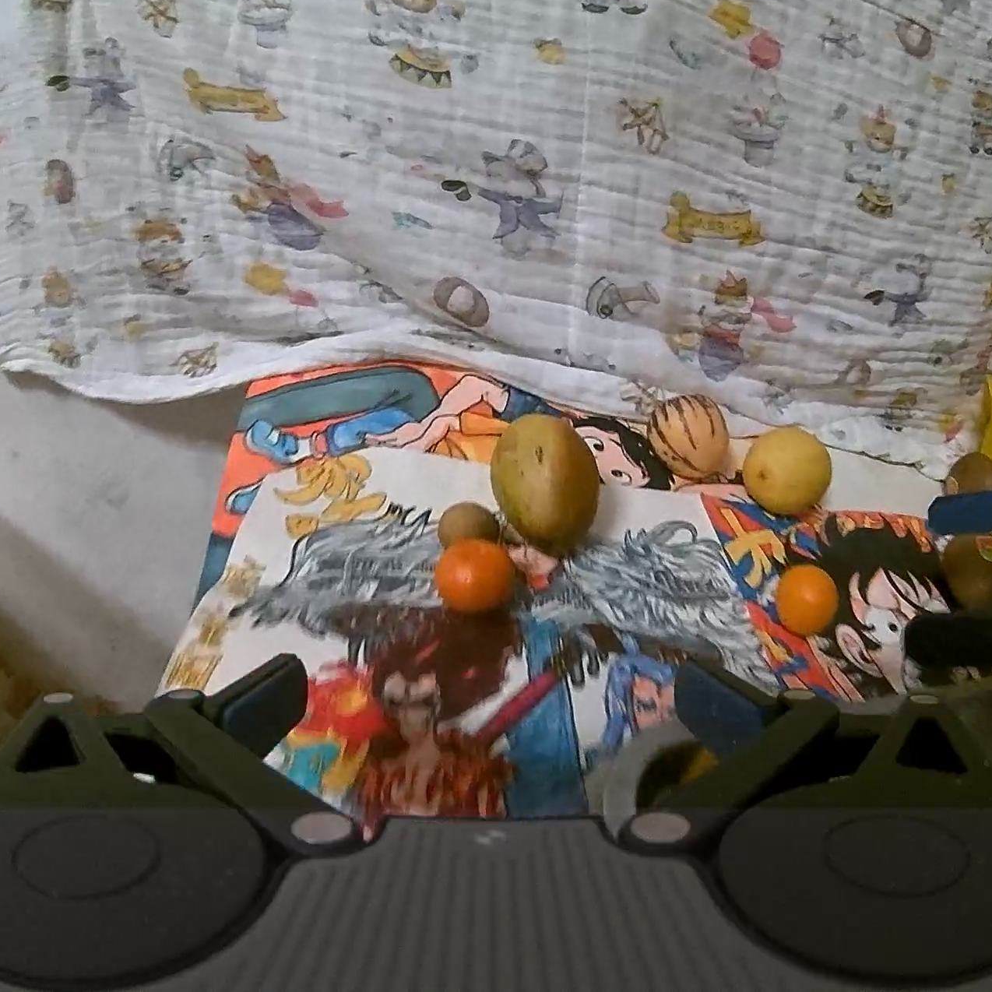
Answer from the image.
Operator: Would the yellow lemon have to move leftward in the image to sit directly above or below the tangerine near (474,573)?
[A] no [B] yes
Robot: [B]
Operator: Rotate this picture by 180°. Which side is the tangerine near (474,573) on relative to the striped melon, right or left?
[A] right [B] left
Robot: [A]
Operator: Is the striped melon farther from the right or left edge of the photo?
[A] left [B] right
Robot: [A]
